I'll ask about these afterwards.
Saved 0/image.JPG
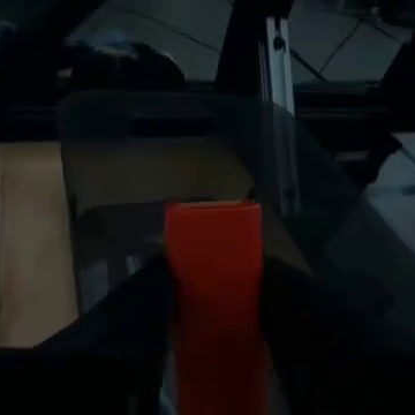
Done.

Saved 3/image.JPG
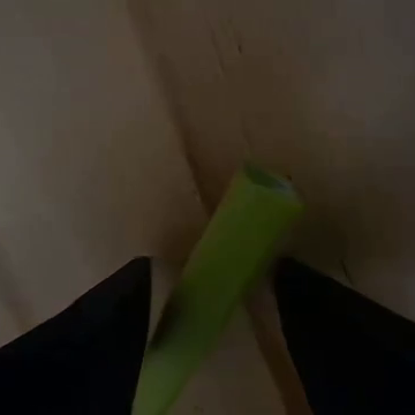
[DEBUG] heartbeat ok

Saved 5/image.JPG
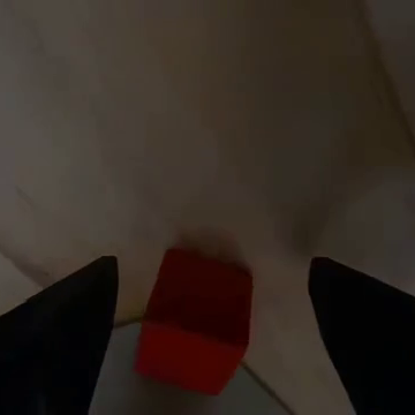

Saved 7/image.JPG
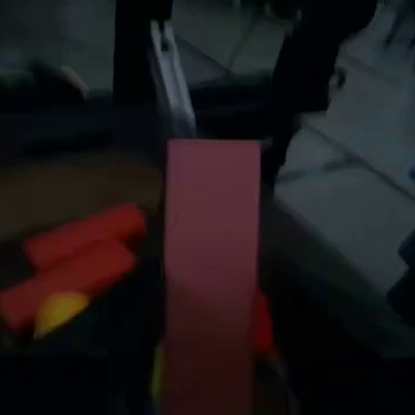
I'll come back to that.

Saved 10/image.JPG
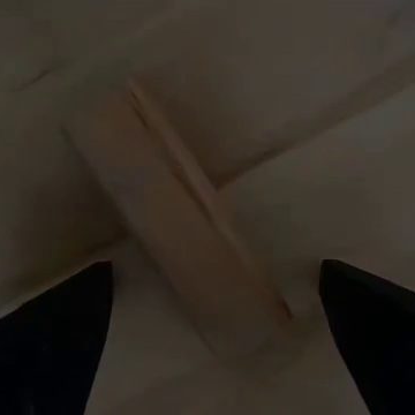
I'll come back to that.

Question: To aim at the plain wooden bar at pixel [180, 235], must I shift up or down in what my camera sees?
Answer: up

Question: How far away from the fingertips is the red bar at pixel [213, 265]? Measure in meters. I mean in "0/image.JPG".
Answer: 0.018

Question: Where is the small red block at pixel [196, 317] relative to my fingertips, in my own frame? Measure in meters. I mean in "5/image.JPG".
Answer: 0.006 left, 0.009 down and 0.008 back

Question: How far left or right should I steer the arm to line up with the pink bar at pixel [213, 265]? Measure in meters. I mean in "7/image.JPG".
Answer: 0.003 left

